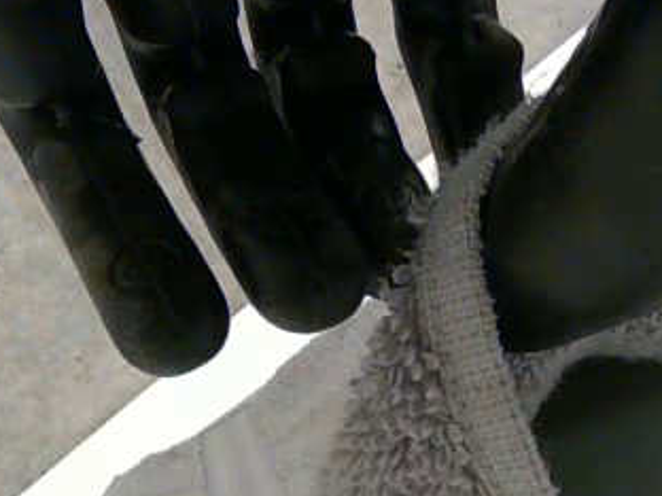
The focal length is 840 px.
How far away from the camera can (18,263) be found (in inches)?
24.31

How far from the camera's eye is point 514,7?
0.818 m

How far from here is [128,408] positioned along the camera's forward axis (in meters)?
0.636

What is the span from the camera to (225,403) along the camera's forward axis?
533 millimetres

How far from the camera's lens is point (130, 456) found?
0.550m
